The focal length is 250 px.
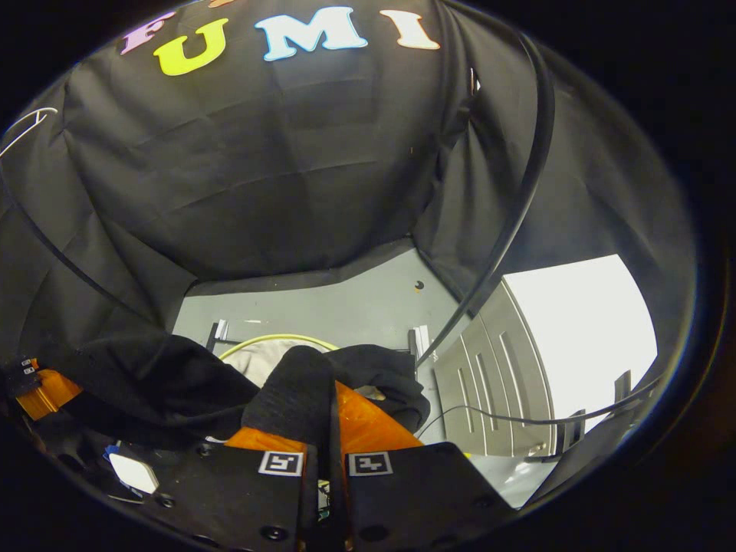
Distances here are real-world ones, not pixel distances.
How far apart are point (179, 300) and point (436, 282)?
124.6cm

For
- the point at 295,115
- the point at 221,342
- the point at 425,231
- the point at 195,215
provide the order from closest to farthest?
the point at 295,115 < the point at 195,215 < the point at 221,342 < the point at 425,231

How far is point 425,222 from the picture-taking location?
109.6 cm

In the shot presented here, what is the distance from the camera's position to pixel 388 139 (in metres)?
0.720

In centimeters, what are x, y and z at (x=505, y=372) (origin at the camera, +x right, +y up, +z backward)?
(24.9, -18.4, -34.9)

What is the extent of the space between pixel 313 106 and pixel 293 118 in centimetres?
7.8

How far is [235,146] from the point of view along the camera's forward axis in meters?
0.595

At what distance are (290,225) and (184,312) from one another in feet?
2.511

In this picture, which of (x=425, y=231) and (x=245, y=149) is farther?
(x=425, y=231)

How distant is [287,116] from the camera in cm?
57.5

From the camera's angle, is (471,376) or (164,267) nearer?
(471,376)

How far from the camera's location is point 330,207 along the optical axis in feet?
2.825

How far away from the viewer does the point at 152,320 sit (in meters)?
0.835

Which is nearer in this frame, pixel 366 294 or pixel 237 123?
pixel 237 123

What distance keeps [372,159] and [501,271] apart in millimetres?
690

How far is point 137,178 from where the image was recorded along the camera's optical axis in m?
0.516

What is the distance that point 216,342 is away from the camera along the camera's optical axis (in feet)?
2.892

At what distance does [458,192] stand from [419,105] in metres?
0.428

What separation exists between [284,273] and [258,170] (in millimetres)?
551

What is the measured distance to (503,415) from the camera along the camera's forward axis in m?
0.322

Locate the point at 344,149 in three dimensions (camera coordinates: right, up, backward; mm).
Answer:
(-58, 471, -710)

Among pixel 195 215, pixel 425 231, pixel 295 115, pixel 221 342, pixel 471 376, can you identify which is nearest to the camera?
pixel 471 376

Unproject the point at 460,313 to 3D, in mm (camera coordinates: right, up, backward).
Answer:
(169, -74, -419)
